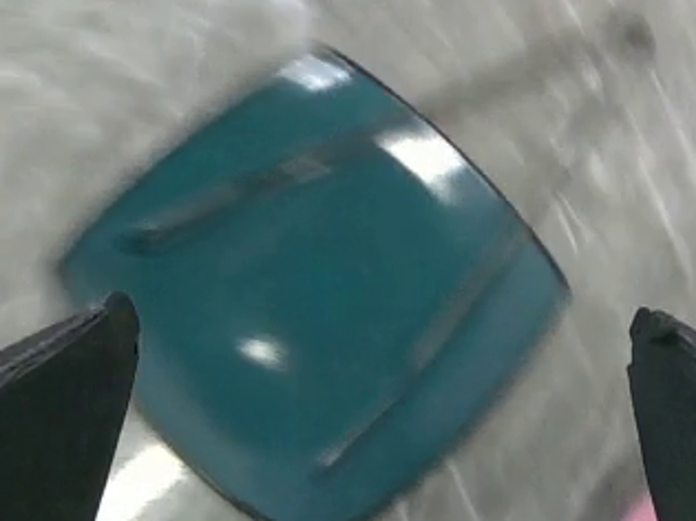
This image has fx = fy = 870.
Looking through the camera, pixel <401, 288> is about 40.0 centimetres away.
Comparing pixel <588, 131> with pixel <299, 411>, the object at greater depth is pixel <588, 131>.
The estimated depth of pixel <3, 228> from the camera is 40.7 centimetres.
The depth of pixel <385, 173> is 41.1 centimetres.
